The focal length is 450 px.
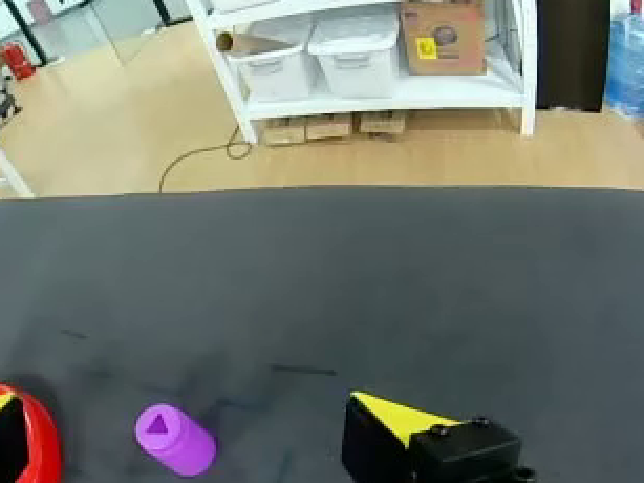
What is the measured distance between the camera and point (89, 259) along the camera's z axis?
1.367 feet

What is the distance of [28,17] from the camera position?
344.4 cm

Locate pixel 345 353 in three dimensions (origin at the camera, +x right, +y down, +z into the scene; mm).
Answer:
(18, 77, 302)

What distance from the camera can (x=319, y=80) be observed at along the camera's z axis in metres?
1.590

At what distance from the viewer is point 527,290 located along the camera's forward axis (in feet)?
1.008

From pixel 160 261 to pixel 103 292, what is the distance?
6.4 centimetres

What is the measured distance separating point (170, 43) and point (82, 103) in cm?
81.7

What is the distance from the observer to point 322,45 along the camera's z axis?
1401 millimetres

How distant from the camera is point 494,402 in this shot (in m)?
0.260

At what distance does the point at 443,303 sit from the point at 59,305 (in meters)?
0.351

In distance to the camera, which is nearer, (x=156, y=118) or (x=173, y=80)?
(x=156, y=118)

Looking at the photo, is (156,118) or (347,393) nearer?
(347,393)

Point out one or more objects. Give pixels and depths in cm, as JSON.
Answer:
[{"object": "purple cylinder", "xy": [175, 442], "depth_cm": 22.2}]

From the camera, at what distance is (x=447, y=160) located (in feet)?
4.840

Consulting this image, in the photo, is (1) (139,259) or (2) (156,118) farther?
(2) (156,118)

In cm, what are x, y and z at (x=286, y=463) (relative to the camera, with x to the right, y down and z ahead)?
(-1.6, 13.9, 25.6)

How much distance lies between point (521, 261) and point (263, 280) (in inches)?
8.27

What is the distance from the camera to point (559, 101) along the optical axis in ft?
4.878
